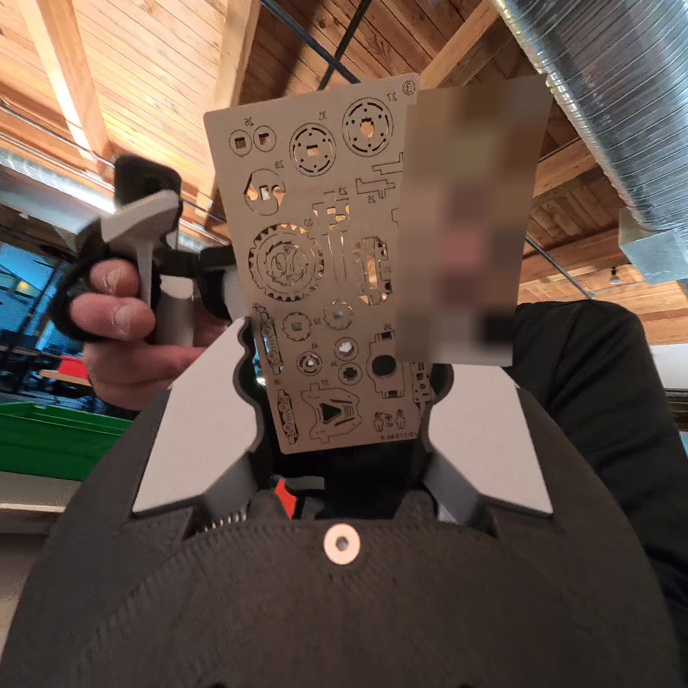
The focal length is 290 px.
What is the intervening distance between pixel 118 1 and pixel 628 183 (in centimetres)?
376.7

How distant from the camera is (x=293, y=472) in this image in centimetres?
53.1

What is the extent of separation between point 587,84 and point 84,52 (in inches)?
153.58

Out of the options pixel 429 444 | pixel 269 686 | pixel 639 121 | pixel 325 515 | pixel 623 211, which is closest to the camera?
pixel 269 686

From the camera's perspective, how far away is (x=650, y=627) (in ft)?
0.14

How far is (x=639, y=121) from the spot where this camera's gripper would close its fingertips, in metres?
2.20

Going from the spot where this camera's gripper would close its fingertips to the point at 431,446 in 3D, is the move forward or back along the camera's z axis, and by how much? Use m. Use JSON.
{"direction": "back", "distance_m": 0.082}

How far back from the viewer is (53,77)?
2493 millimetres

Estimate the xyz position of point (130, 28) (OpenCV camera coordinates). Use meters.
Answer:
(-1.707, -2.526, 2.314)

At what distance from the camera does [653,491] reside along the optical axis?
0.27 metres

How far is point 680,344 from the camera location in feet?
11.91

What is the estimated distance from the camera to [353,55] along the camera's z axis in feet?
6.99

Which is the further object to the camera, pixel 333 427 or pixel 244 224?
pixel 333 427

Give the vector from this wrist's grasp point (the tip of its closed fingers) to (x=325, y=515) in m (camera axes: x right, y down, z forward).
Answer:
(-0.030, 0.294, 0.318)

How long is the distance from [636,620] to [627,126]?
7.396 feet

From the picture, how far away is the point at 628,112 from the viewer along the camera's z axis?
138.6 cm

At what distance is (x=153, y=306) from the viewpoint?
0.19 metres

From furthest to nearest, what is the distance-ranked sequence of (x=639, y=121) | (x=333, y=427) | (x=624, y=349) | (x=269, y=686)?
(x=639, y=121) > (x=624, y=349) > (x=333, y=427) > (x=269, y=686)

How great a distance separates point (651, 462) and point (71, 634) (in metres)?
0.42

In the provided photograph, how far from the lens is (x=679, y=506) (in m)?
0.26

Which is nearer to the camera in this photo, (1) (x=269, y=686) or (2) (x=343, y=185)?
(1) (x=269, y=686)

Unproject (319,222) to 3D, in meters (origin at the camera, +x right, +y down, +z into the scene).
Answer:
(-0.011, -0.055, 0.131)

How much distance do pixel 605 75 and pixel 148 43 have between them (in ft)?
10.70

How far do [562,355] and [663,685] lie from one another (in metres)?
0.42

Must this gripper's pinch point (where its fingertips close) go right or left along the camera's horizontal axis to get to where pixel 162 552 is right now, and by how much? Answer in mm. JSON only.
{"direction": "left", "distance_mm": 33}

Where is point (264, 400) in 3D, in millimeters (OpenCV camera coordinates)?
(-102, 73, 371)

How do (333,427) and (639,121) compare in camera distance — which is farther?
(639,121)
